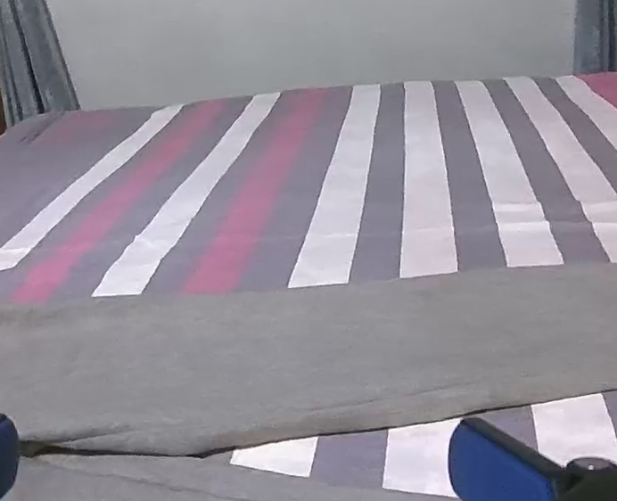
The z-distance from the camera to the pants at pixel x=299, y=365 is 50.7 centimeters.
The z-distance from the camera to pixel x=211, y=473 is 40.3 centimeters.
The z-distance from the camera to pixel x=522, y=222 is 68.0 centimeters.
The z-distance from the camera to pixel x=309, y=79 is 198.7 centimeters.
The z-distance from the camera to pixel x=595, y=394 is 43.3 centimeters.
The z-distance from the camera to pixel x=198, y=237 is 73.7 centimeters.
